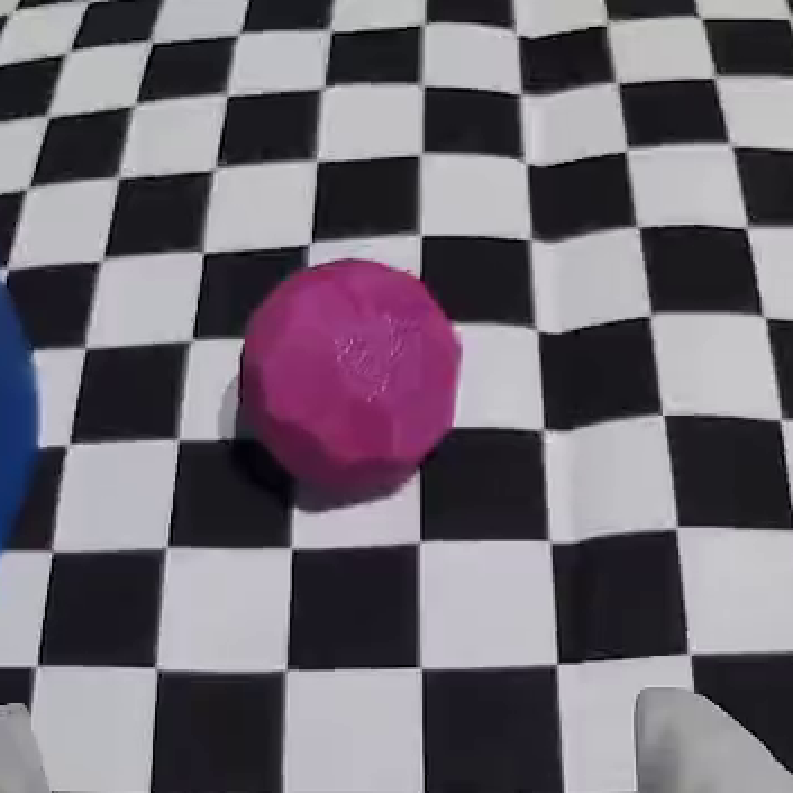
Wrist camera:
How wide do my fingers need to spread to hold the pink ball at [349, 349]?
~0.031m

